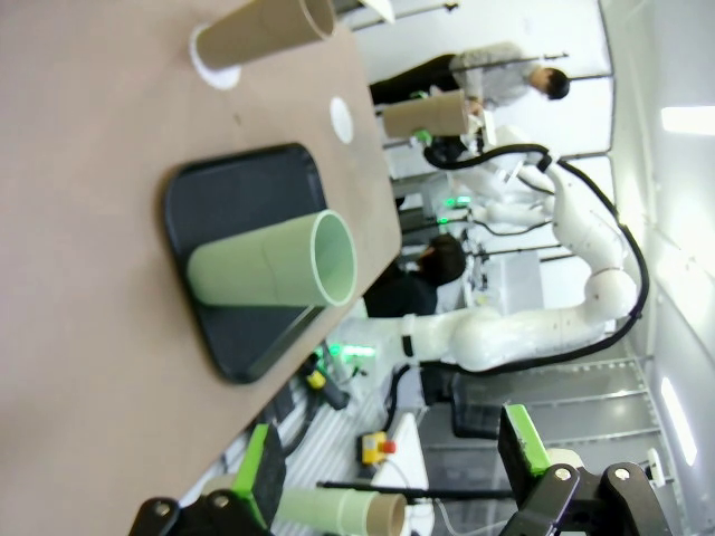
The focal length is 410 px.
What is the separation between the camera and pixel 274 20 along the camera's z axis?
0.37 meters

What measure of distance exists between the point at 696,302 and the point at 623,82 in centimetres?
216.3

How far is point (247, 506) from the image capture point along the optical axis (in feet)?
0.29

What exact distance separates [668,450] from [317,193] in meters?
3.44

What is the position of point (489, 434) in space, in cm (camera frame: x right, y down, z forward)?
(101.0, 122.6, 285.6)

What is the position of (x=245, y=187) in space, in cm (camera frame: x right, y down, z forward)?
(-14.4, -11.3, 50.0)

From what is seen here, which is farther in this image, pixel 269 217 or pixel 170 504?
pixel 269 217

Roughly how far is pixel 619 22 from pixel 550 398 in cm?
373.3

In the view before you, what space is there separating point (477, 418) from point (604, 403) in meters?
1.38

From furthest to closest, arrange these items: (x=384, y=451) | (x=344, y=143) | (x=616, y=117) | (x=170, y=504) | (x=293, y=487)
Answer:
(x=616, y=117), (x=384, y=451), (x=344, y=143), (x=293, y=487), (x=170, y=504)

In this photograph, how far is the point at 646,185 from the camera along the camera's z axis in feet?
11.52

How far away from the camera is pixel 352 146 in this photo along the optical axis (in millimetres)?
835

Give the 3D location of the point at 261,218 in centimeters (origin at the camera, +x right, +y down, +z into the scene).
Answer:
(-12.8, -7.6, 52.8)

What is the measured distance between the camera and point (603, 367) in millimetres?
3697

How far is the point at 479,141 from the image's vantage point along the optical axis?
82.2cm

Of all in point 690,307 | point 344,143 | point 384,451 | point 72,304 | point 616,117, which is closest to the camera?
point 72,304

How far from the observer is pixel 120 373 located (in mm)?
313

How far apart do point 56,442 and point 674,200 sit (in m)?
4.20

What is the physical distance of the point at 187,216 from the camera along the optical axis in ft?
1.33

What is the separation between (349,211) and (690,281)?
3373 mm

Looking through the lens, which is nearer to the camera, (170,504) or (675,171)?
(170,504)

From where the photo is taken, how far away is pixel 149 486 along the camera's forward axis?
0.32 meters

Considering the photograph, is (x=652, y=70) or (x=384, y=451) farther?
(x=652, y=70)
